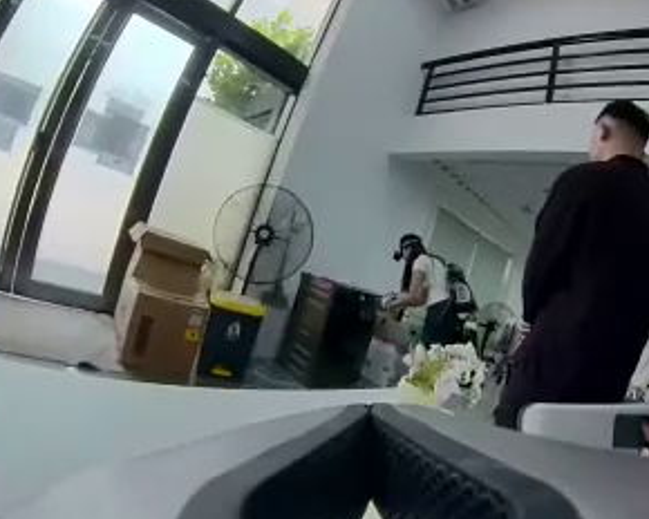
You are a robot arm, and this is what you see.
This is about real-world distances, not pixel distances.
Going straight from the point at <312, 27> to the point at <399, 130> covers 1.42 m.
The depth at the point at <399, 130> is 3.48 m.
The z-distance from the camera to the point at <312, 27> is 3.00 m.
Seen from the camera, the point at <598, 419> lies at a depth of 0.15 m.
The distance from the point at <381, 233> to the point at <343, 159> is 0.95 m.
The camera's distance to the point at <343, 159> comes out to 3.20 m.
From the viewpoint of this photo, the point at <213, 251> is 2.92 m away.
